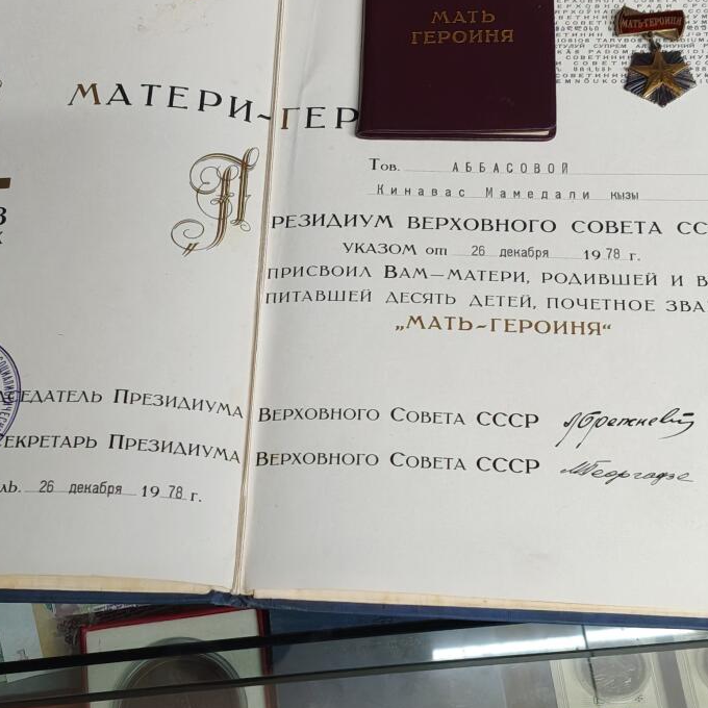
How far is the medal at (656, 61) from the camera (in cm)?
54.1
